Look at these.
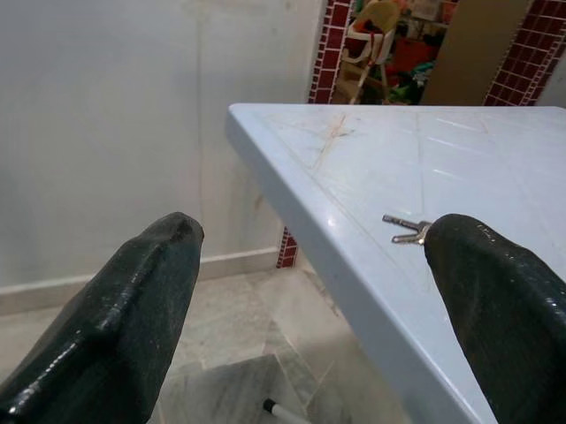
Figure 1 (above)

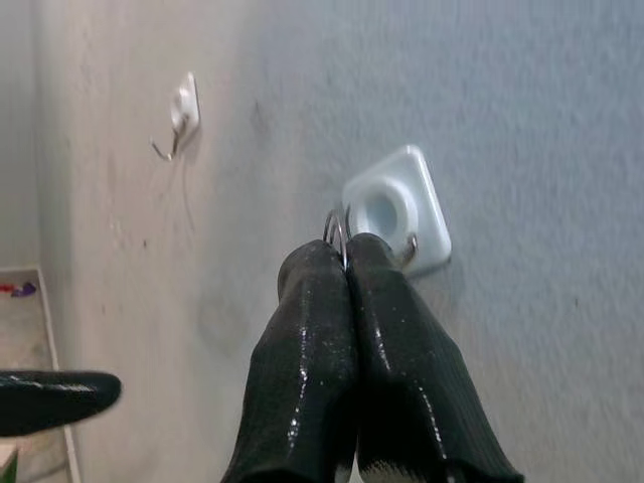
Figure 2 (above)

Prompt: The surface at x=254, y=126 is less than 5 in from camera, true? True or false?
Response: false

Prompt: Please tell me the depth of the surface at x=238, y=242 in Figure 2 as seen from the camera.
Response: 9.5 in

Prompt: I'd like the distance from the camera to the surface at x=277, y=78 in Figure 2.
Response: 7.9 in

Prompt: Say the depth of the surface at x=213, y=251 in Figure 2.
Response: 10.8 in

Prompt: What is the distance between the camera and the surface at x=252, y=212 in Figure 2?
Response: 8.9 in

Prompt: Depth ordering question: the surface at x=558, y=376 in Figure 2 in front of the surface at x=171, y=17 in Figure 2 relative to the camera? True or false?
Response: true

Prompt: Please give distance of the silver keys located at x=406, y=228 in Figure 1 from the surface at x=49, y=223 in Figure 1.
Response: 36.4 in

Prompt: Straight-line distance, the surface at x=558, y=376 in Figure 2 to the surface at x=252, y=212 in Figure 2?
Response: 6.6 in

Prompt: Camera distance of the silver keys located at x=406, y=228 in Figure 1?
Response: 11.2 in

